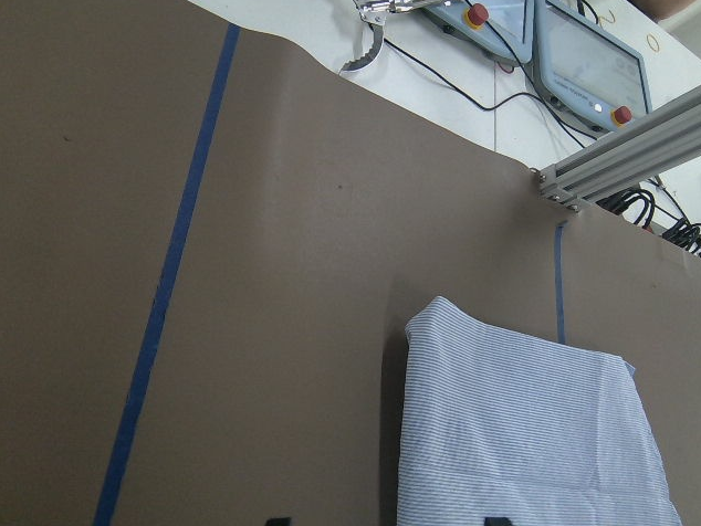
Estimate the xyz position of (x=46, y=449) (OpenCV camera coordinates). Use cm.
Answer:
(-17.1, 10.5, 28.9)

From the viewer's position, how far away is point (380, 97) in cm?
50.5

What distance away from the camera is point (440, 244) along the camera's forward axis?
49.0 cm

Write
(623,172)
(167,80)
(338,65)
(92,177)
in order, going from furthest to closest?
(338,65) > (623,172) > (167,80) > (92,177)

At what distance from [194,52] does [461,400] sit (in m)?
0.363

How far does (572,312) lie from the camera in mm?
560

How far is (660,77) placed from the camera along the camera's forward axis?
110.9 cm

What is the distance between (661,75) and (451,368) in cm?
103.0

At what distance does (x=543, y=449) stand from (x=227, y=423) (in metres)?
0.297

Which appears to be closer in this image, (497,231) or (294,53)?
(294,53)

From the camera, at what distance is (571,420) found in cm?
50.2

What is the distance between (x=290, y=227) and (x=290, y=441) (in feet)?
0.533

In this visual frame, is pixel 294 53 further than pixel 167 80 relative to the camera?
Yes

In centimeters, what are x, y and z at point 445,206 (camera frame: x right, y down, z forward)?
(9.3, -5.6, 50.8)

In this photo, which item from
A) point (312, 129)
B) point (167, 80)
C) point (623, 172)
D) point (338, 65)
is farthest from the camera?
point (338, 65)

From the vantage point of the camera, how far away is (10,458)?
28.0 centimetres

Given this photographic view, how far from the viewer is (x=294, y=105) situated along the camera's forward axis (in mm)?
449

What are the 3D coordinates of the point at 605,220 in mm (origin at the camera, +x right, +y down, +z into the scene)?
(320, -53, 644)

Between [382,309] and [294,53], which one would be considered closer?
[382,309]

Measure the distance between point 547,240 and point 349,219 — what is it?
25.7 centimetres

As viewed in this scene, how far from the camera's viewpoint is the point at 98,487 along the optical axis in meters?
0.296

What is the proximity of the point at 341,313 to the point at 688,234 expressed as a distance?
27.74 inches

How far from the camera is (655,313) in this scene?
64.3cm
